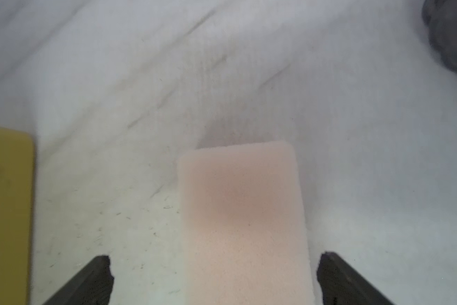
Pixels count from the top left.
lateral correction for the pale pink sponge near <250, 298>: right
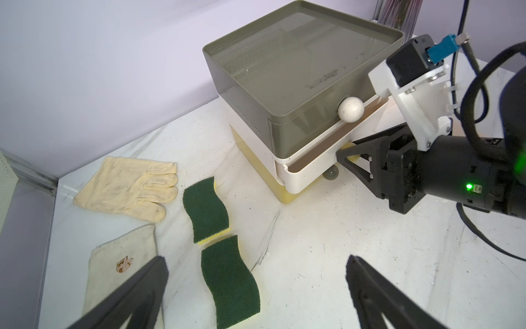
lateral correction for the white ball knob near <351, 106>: right
